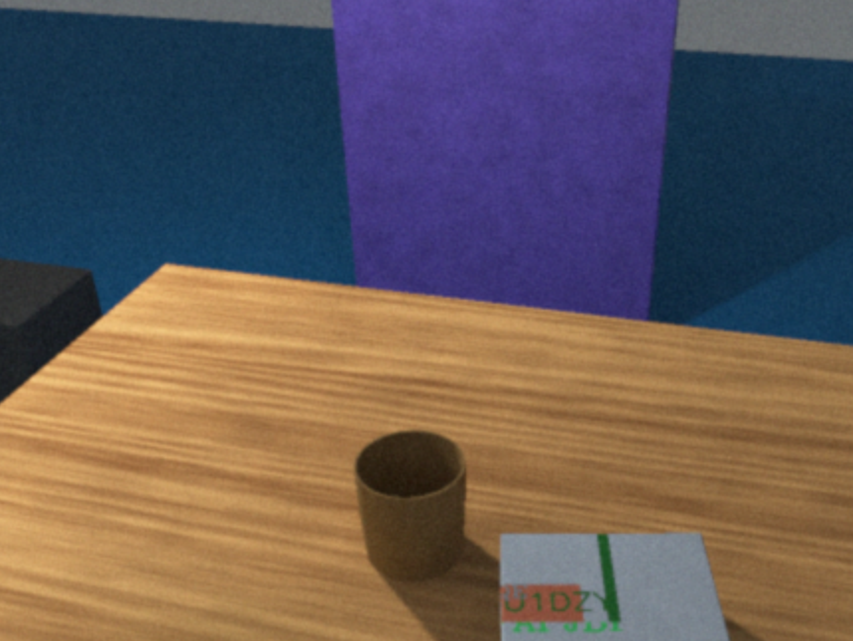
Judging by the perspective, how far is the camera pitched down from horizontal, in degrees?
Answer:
About 30 degrees
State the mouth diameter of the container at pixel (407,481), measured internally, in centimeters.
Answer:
About 6 centimeters
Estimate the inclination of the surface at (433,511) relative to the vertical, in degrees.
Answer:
About 1 degree
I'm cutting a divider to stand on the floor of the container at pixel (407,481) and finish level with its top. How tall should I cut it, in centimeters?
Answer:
About 6 centimeters
